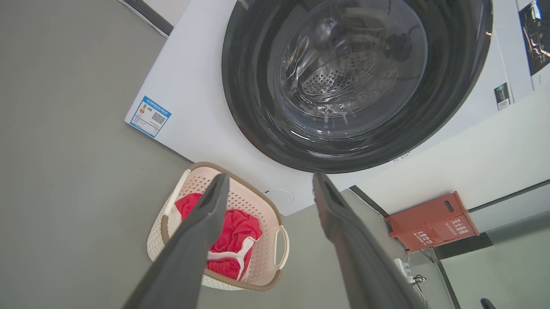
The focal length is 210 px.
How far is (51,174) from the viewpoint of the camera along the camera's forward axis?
1.347ft

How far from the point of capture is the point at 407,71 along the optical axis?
17.08 inches

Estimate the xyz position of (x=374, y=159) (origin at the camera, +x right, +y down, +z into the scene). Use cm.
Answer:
(26.8, -1.2, 56.5)

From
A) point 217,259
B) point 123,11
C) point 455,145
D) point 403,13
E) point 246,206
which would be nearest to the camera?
point 403,13

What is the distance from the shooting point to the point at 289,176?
66.2 cm

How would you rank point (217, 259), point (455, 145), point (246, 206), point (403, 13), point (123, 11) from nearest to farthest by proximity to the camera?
point (403, 13) < point (217, 259) < point (246, 206) < point (123, 11) < point (455, 145)

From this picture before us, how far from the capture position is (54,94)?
19.09 inches

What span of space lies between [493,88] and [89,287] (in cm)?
90.9

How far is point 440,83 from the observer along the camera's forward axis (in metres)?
0.417

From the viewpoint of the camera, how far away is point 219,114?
52.1 centimetres

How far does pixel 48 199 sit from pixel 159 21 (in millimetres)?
774

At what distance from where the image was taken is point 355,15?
1.235 feet

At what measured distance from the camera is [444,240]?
1.708m

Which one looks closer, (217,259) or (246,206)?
(217,259)

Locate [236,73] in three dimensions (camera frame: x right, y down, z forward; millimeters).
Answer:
(-76, -181, 422)

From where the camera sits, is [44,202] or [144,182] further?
[144,182]

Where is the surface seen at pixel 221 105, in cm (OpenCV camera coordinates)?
(-12.5, -13.9, 50.0)

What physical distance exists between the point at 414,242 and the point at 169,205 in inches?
81.55

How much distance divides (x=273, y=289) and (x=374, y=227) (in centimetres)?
119.8

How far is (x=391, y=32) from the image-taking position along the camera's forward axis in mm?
394

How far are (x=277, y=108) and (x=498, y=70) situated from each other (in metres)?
0.471

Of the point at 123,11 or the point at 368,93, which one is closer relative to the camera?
the point at 368,93

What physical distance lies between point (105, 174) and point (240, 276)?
39.9 cm
